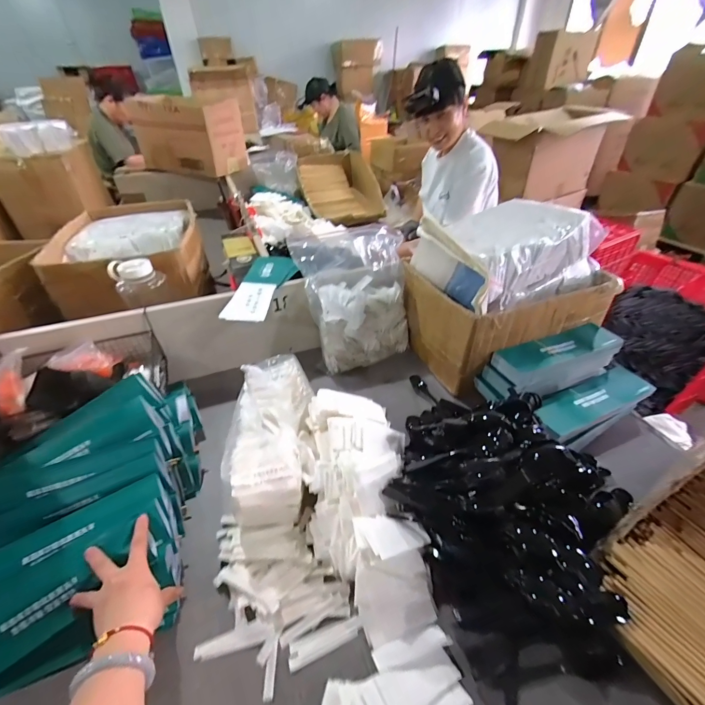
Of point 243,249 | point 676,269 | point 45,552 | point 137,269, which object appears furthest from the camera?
point 676,269

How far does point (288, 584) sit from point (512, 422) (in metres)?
0.395

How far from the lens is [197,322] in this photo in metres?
0.789

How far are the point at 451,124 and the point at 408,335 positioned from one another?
765 mm

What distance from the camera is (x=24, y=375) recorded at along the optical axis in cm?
64.1

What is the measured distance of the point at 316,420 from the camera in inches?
23.30

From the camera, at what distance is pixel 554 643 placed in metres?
0.418

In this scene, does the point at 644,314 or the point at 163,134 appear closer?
the point at 644,314

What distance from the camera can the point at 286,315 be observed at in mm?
851

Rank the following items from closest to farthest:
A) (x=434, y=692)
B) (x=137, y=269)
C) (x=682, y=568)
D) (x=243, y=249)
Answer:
1. (x=434, y=692)
2. (x=682, y=568)
3. (x=137, y=269)
4. (x=243, y=249)

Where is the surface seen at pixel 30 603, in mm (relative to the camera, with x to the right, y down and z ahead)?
(-431, 336, 457)

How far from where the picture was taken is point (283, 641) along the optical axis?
439mm

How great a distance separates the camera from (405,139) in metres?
2.050

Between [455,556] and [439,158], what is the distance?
134.2 cm

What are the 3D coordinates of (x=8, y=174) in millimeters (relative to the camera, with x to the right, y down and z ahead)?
(-1271, -659, 1289)

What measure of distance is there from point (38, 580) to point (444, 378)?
764 millimetres

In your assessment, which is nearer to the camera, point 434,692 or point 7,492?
point 434,692

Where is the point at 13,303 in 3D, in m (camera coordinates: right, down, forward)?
(-0.830, -0.120, 0.849)

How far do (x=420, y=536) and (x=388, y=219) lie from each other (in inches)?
70.62

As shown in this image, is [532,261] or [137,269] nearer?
[532,261]

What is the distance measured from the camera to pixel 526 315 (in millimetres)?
704

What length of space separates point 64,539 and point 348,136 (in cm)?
279.3

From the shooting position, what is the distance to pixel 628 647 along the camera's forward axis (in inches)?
15.65
